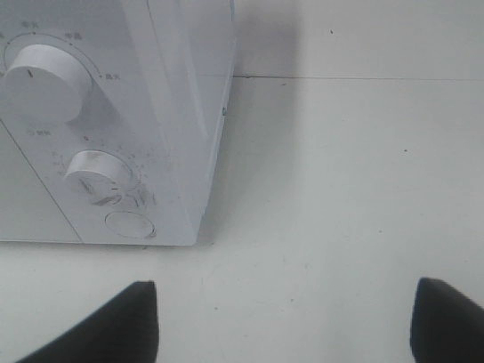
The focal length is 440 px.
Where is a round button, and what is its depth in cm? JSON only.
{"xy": [48, 84], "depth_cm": 21.8}
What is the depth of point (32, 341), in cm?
33.1
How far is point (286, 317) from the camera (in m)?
0.34
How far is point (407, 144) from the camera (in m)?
0.46
